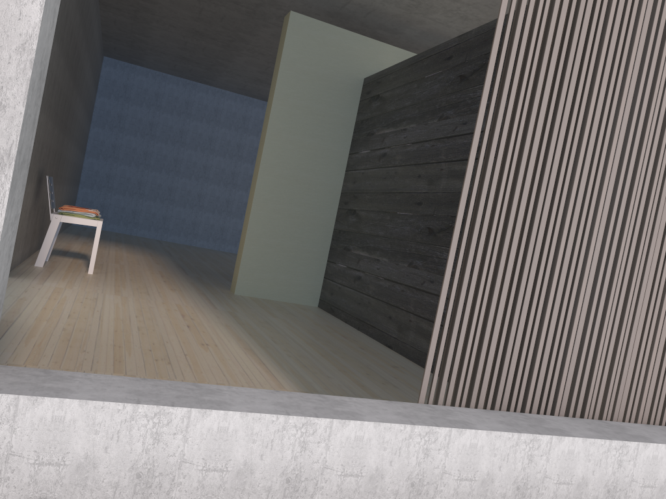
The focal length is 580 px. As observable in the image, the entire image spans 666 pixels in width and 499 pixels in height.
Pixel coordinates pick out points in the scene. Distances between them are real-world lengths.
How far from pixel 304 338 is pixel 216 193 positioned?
6.87 meters

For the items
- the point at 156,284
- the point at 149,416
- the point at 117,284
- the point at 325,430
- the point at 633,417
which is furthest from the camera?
the point at 156,284

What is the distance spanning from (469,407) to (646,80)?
121cm

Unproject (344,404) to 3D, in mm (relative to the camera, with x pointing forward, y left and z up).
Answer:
(1498, -30, -403)

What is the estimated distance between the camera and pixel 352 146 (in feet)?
17.2

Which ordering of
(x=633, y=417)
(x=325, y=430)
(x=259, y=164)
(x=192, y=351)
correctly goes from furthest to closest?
1. (x=259, y=164)
2. (x=192, y=351)
3. (x=633, y=417)
4. (x=325, y=430)

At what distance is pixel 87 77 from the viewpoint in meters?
7.03

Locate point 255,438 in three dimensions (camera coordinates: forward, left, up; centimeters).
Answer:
(130, 17, -43)

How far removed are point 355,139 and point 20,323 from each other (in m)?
3.33

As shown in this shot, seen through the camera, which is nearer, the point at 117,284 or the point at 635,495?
the point at 635,495

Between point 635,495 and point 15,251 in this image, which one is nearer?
point 635,495

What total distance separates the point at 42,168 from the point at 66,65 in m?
0.92

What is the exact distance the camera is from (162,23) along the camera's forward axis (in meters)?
6.92

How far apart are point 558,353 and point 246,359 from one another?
1.52 metres

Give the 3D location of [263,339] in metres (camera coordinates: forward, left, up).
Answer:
(3.40, 0.41, -0.53)

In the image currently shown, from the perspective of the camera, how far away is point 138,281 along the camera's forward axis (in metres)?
4.67

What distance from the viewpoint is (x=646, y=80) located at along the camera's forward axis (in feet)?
6.19

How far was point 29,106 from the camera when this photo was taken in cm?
111

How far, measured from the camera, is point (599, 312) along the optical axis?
189 centimetres

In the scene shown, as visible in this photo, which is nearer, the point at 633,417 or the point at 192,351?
the point at 633,417

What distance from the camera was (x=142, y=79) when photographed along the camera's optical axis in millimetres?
9513

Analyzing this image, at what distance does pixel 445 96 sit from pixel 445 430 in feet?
9.28

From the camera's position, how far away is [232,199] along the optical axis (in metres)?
10.2
